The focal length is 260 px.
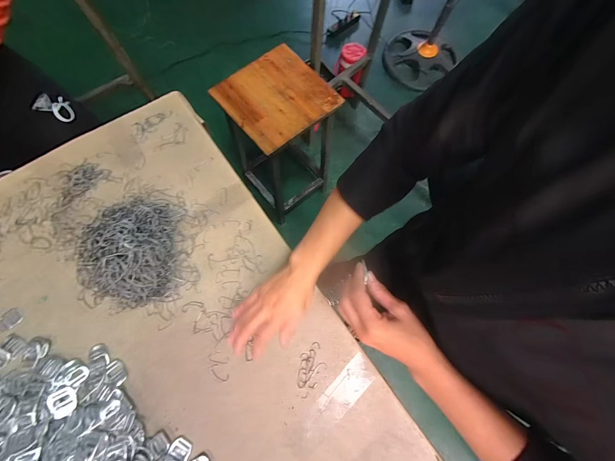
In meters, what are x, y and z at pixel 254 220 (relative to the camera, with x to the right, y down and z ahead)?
(-0.104, -0.020, 0.507)

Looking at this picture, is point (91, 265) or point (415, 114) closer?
point (415, 114)

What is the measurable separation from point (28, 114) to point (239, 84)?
0.51m

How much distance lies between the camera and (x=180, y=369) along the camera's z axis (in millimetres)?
431

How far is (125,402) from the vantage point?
40.7cm

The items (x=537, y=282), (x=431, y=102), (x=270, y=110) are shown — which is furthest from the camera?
(x=270, y=110)

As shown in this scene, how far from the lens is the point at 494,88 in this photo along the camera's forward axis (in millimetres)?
191

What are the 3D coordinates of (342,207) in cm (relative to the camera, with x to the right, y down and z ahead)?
(4.7, -3.1, 34.6)

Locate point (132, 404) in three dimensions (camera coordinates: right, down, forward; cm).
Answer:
(-27.7, 27.5, 41.0)

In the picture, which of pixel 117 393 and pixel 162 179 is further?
pixel 162 179

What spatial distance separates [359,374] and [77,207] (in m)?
0.60

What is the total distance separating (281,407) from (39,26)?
170.0 cm

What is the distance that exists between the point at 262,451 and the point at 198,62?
2.13 m

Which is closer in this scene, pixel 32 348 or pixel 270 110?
pixel 32 348

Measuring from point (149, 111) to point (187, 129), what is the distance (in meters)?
0.10

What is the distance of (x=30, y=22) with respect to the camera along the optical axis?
1066 mm

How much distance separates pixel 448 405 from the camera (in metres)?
0.28

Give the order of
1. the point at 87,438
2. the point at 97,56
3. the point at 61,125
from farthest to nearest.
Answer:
the point at 97,56
the point at 61,125
the point at 87,438

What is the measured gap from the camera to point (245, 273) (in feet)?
1.57

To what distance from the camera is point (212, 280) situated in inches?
18.62

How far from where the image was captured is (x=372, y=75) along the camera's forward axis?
5.235 ft

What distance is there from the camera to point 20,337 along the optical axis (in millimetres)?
437

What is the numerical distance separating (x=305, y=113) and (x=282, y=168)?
56.9 centimetres
